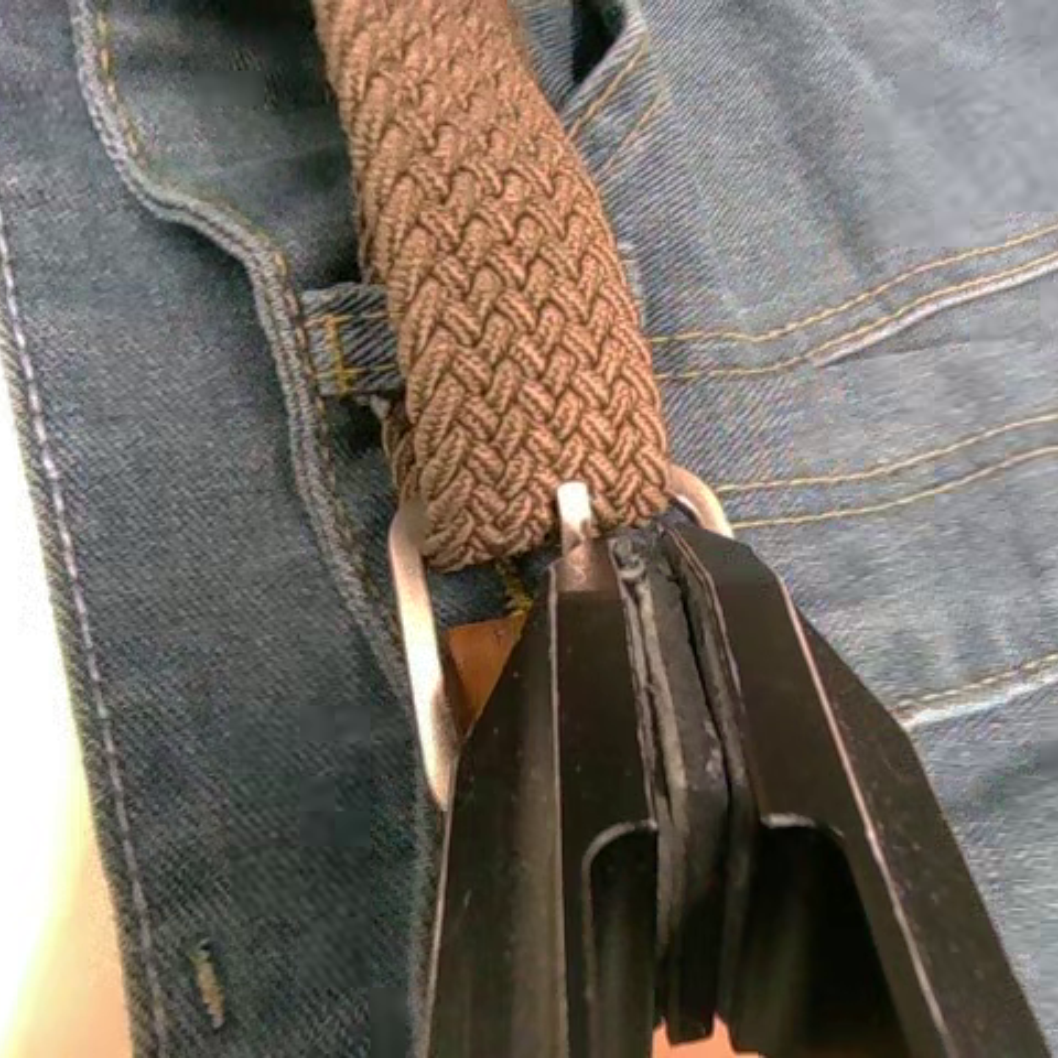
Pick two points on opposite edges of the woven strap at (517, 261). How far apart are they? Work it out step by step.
True span ≈ 2.8 cm
Endpoints: (378, 286), (616, 245)
Span in the image = √((616 - 378)² + (286 - 245)²) = 242 px
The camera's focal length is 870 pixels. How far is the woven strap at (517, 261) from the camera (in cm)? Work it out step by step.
Depth = focal length · true span / span in the image = 870 · 2.8 / 242 = 10.1 cm
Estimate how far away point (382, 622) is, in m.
0.111
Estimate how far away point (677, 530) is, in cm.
9.2
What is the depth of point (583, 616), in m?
0.076
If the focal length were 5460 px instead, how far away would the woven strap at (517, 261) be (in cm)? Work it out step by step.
Depth = focal length · true span / span in the image = 5460 · 2.8 / 242 = 63.2 cm
